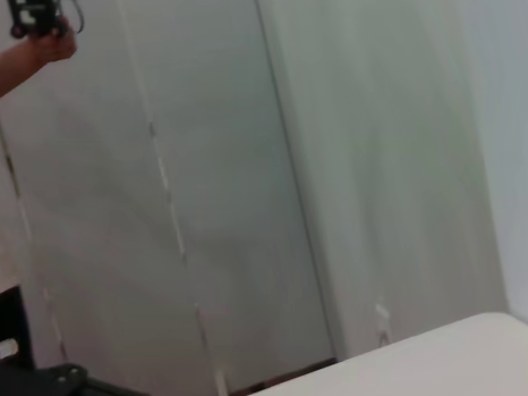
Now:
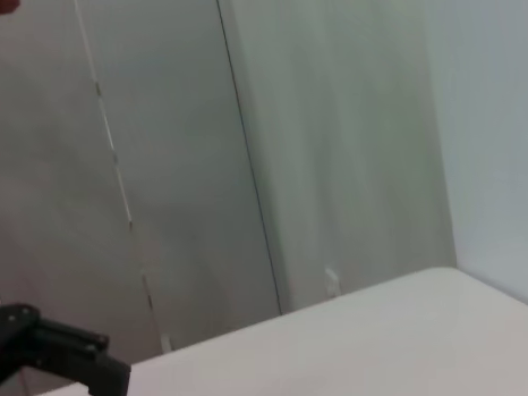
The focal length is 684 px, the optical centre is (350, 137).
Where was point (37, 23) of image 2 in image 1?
[93, 66]
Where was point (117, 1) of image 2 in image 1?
[168, 43]
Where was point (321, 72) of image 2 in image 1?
[366, 109]
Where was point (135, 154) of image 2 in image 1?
[187, 191]
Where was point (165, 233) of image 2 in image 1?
[217, 267]
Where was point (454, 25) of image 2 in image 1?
[498, 70]
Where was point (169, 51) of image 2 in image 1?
[218, 89]
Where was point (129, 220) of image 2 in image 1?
[182, 255]
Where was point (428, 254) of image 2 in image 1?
[479, 294]
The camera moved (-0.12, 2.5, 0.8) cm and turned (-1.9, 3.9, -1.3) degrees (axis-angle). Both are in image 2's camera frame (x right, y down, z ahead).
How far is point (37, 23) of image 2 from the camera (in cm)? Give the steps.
In image 1: (93, 66)
Lens distortion: small
With the camera's turn undone = (93, 66) rotated by (1.9, -3.9, 1.3) degrees = (39, 34)
Disparity in y = 34 − 23 = 11 px
Pixels from centre = 34 − 137 = -103 px
Depth = (focal length × move down − pixels from centre × move ahead) / disparity = (684 × 2.5 − (-103) × 0.8) / 11 = (1710 − (-82.4)) / 11 = 1792.4 / 11 = 162.9 cm
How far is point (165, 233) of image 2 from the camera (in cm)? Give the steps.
In image 1: (217, 267)
Lens distortion: small
With the camera's turn undone = (217, 267) rotated by (1.9, -3.9, 1.3) degrees = (166, 242)
Disparity in y = 242 − 233 = 9 px, too small to triangulate
Depth by eye ≈ 176.1 cm
